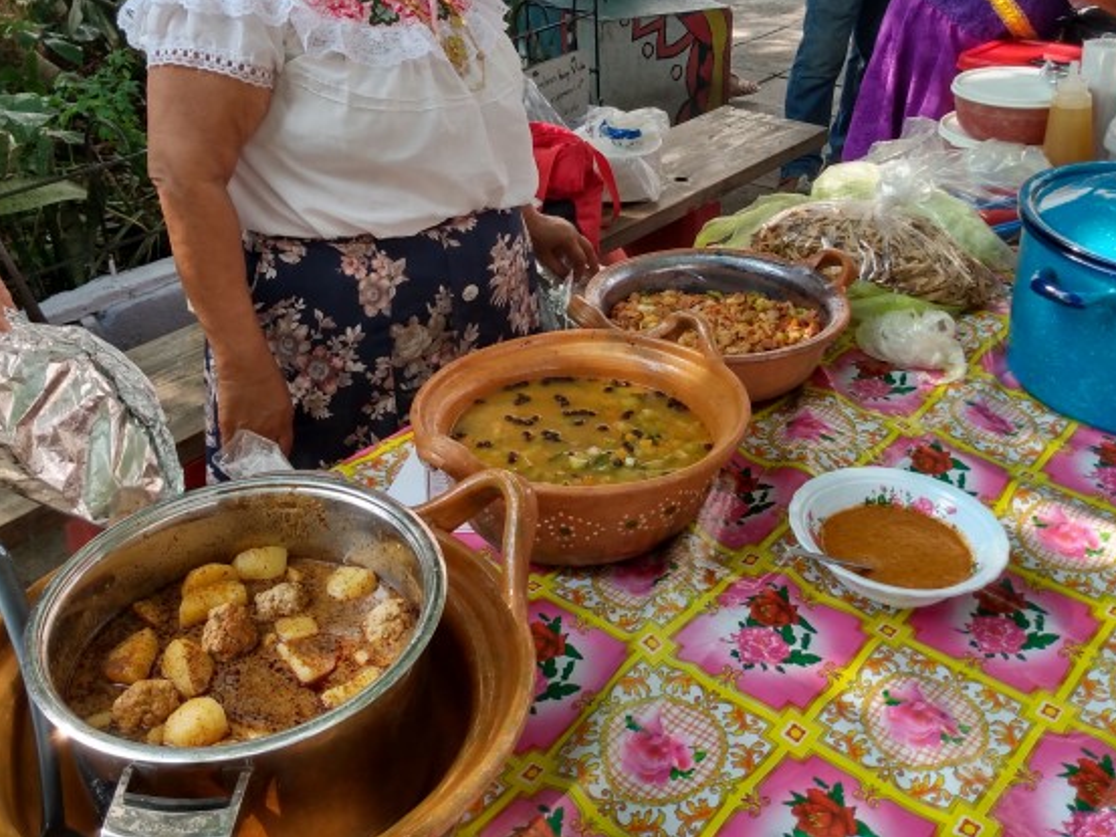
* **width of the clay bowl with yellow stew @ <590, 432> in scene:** 0.30 m
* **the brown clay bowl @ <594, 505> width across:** 0.29 m
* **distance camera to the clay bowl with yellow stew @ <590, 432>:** 1.39 m
